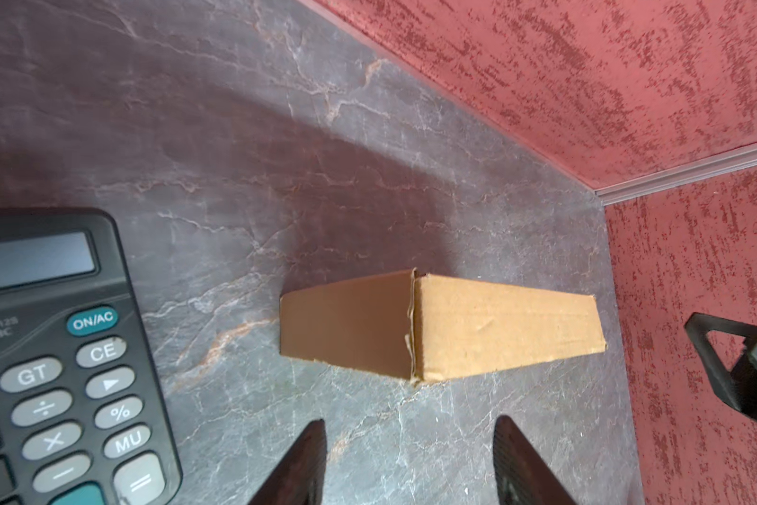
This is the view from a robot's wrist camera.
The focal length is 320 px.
Operator: Robot, how far up or down in your own frame do you need to shift to line up with the black calculator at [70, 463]?
Robot: 5.1 cm down.
Operator: Quick one: in the hand's frame, is the box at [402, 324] up or down from the tool line, and how far?
Robot: 0.3 cm up.
Operator: Suppose you drive the end effector forward by 3.8 cm. Would you still come up short of the black calculator?
Robot: No.
Operator: From the jaws, how far left or right is the black calculator?
Robot: 14.7 cm to the left.
Operator: Quick one: lateral offset from the jaws to the box?
Robot: 0.2 cm to the left.
